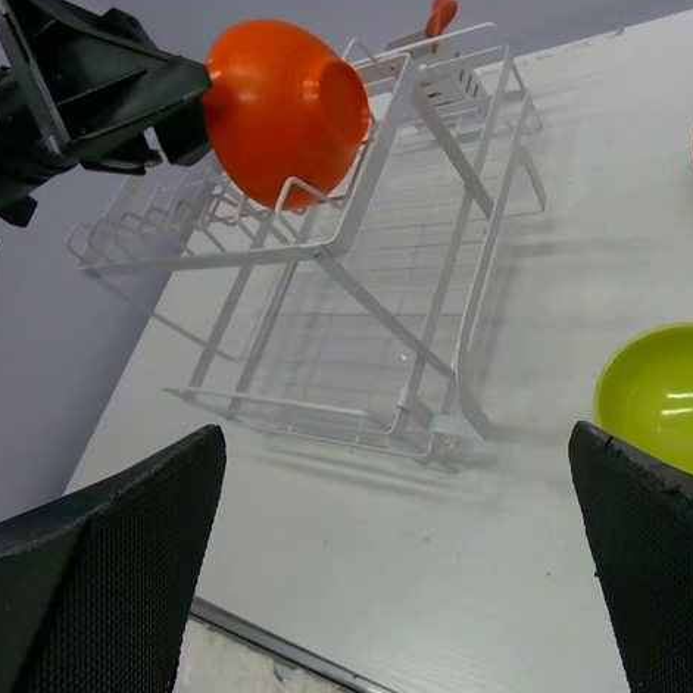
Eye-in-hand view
The orange bowl at pixel 284,105, left of the hand or right of it? Tell me briefly.
That's left.
Is the orange bowl at pixel 284,105 still farther away than 51 cm along the line the tool tip is pointing? Answer yes or no.
No
From the wrist camera, does the lime green bowl at pixel 690,392 show up left or right of the gripper? Tell me briefly.
Pretty sure it's right.
